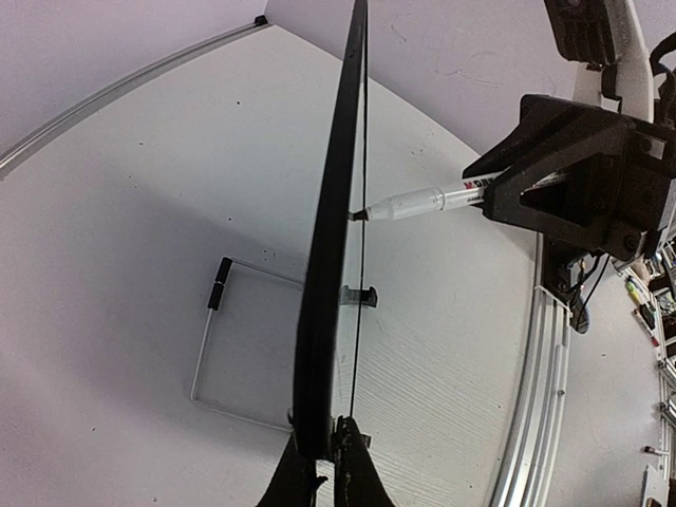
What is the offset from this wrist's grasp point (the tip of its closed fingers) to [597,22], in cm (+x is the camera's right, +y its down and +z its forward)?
(11.9, -15.1, 1.3)

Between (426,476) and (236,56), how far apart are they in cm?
70.0

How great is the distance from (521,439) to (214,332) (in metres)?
0.40

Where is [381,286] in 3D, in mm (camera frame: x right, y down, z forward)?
(63, 48, 427)

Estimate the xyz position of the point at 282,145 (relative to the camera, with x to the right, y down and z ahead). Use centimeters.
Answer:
(-6.6, -14.4, 49.3)

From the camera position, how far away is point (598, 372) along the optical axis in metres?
0.49

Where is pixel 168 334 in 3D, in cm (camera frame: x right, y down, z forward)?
(-15.2, 8.2, 31.0)

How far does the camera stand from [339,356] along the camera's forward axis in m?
0.36

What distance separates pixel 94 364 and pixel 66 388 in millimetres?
37

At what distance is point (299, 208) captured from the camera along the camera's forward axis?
44.5 cm

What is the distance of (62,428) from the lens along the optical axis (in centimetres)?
22.6

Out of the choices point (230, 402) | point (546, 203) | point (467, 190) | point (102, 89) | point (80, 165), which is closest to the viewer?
point (467, 190)

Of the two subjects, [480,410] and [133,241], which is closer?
[133,241]

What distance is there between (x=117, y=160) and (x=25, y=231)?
5.68 inches

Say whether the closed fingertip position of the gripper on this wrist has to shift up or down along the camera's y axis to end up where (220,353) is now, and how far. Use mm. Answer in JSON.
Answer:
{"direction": "down", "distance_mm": 49}

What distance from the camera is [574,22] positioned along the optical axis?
116mm

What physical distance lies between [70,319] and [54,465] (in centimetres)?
13.9

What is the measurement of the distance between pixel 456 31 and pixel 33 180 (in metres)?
0.73

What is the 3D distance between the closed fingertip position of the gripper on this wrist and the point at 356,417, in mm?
269

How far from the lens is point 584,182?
139 millimetres

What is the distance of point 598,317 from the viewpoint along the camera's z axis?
1.873 ft

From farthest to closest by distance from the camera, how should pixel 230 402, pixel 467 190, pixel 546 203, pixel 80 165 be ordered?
pixel 80 165 > pixel 230 402 > pixel 546 203 > pixel 467 190

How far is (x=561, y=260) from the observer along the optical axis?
57.0cm

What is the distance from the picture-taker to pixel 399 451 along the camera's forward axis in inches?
12.90

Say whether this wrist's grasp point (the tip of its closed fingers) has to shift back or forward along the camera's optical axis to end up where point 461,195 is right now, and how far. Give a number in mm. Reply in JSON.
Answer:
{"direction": "forward", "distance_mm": 34}

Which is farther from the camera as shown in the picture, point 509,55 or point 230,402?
point 509,55

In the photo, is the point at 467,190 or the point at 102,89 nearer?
the point at 467,190
